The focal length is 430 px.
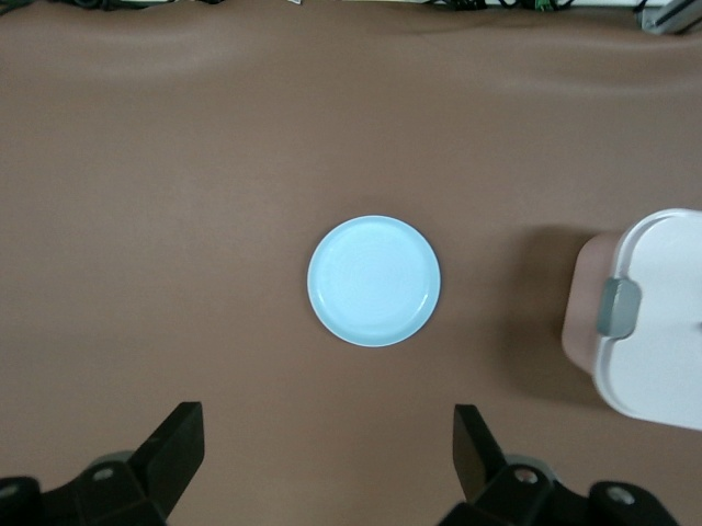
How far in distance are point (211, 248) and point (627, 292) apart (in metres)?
0.533

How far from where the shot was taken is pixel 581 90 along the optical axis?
0.604 m

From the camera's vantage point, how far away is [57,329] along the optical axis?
624mm

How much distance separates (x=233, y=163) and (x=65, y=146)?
24.5 cm

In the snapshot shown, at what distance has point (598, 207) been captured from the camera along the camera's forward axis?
0.613m

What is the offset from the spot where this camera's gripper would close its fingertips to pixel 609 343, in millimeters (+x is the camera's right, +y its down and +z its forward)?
(294, 22, 305)

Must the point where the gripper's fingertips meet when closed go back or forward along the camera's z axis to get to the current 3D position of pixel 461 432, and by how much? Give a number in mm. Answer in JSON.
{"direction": "back", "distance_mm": 25}

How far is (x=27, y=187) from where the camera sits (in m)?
0.612

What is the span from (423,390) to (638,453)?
1.113 feet

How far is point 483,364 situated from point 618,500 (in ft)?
1.825

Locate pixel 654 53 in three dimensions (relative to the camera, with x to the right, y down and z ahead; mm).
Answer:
(426, -306, 600)

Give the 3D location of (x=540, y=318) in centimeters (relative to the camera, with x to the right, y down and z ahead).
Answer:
(27.3, 7.4, 62.2)

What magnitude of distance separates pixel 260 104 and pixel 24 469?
0.648m

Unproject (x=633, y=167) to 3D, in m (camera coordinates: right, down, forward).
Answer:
(0.403, -0.146, 0.609)

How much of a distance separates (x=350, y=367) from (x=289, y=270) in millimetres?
169

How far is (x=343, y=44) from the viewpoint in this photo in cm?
60.1

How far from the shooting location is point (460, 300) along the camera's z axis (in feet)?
2.037

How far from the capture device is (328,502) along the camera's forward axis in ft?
2.093

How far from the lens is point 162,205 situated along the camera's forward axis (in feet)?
2.012

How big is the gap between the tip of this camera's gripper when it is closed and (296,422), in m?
0.502

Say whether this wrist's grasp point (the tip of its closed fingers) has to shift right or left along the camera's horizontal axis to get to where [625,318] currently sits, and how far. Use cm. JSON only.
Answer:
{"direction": "right", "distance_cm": 30.8}

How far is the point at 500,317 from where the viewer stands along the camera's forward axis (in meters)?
0.622
